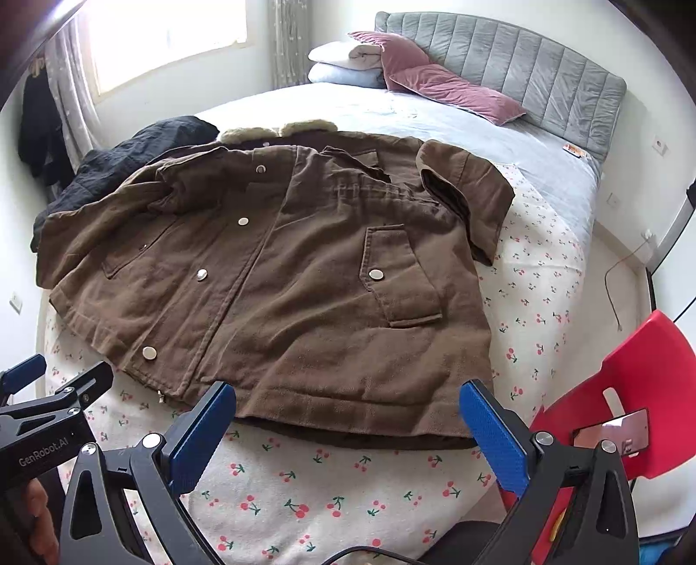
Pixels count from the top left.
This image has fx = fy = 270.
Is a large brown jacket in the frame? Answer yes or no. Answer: yes
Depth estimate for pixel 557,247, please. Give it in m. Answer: 0.369 metres
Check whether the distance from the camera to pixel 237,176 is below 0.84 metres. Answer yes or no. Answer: yes
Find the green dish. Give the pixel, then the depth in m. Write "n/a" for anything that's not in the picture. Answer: n/a
